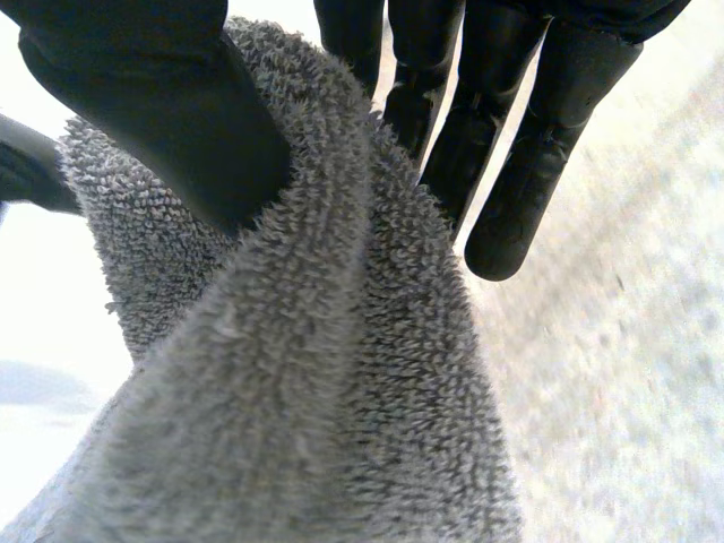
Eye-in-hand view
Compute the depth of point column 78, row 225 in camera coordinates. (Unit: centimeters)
That's 69 centimeters.
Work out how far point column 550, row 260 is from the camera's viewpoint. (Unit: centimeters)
Roughly 63 centimeters.
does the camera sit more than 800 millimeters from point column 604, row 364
No.
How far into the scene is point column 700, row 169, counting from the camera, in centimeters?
56 centimeters or so.
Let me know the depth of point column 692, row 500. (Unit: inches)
The camera is 20 inches from point column 692, row 500.
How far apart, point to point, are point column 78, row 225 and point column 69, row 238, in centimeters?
4 centimeters
